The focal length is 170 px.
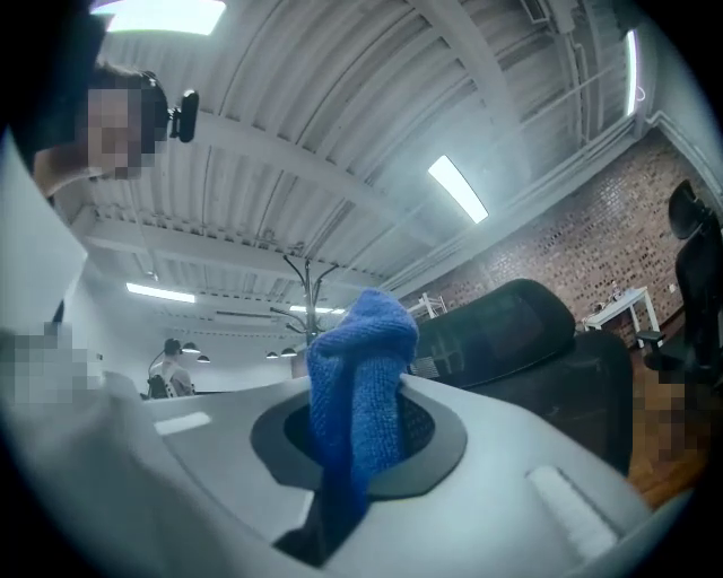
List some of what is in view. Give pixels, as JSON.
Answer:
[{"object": "cloth", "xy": [356, 371]}]

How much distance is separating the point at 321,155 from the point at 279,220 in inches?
39.86

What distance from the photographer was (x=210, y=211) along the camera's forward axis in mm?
1569

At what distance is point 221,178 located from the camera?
4.277ft

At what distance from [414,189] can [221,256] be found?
2724 mm

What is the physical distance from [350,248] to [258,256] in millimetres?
1482

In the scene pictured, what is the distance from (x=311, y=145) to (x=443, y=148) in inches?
54.50

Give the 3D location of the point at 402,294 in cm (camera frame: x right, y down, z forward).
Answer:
(85.1, 14.6, 361.9)

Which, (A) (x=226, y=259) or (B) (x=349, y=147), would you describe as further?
(A) (x=226, y=259)

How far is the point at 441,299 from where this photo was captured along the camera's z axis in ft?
9.456

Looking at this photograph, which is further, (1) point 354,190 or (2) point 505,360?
(1) point 354,190

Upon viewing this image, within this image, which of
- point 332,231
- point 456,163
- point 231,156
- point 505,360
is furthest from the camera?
point 332,231

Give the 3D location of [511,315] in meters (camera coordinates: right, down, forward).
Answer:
(0.268, 0.051, 0.251)

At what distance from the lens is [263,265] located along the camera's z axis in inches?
91.61

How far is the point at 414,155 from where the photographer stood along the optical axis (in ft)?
5.023

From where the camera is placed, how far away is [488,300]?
30.0 centimetres

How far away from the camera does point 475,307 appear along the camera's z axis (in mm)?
320

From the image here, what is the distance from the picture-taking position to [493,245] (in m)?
2.331
